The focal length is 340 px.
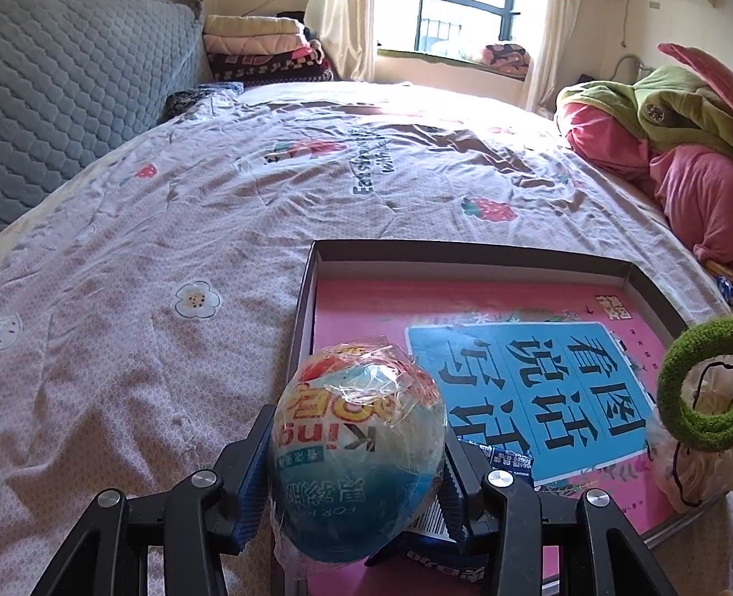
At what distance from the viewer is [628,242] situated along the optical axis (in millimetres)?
363

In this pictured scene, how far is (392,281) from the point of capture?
0.249m

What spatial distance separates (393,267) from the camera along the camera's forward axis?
0.250 meters

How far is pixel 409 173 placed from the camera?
0.414m

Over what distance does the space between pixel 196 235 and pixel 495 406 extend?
0.885ft

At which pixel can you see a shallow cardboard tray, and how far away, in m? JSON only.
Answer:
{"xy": [472, 254], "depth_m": 0.253}

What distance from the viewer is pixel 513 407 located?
0.168m

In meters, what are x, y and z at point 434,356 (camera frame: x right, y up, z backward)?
(0.041, -0.035, -0.198)

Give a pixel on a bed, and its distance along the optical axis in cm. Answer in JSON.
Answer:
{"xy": [153, 257], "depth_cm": 24.2}

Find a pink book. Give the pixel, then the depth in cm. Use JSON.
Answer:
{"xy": [373, 307], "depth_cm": 22.9}

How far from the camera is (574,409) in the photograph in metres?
0.165

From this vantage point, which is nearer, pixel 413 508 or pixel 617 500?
pixel 413 508

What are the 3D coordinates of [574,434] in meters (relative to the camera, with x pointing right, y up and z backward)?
(0.117, -0.073, -0.152)

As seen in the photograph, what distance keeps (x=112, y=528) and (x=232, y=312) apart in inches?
6.78

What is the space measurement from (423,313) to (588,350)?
12.6 centimetres

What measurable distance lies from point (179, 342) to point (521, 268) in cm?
25.8

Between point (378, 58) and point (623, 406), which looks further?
point (378, 58)

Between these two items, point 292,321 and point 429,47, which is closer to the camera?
point 292,321

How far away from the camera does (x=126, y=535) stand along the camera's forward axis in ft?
0.155

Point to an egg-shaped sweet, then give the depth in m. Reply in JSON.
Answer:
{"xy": [356, 455], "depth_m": 0.071}

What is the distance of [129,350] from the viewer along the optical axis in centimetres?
16.6
